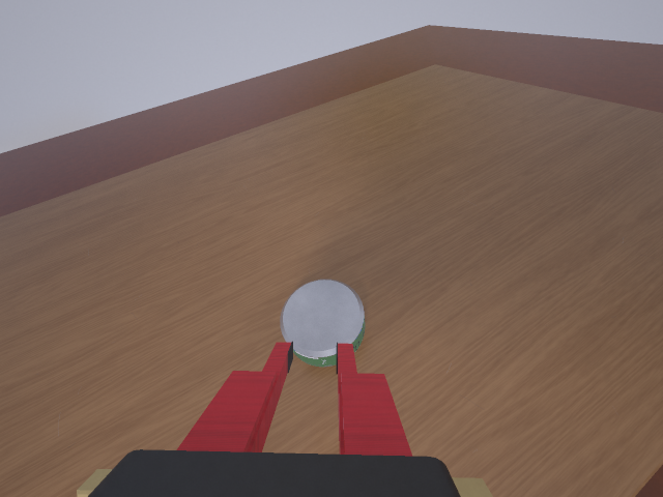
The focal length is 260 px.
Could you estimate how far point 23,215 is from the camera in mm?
530

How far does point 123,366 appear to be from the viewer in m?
0.282

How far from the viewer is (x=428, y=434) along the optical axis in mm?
208

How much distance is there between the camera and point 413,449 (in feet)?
0.667

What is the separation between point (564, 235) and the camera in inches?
12.60

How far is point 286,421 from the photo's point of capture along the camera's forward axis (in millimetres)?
227

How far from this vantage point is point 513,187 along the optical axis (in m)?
0.390

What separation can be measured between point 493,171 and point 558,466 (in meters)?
0.384

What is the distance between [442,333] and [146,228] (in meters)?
0.485

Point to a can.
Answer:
(322, 320)

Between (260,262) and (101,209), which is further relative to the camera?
(101,209)

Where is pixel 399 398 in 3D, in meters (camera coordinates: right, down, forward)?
(0.060, 0.132, 0.228)

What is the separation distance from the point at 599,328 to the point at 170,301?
47.0cm

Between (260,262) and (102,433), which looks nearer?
(102,433)

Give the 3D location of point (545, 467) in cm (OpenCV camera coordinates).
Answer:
(15.5, 15.9, 18.7)

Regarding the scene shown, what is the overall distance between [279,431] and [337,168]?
0.416 meters

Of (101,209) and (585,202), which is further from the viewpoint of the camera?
(101,209)

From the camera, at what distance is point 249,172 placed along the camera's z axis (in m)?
0.526
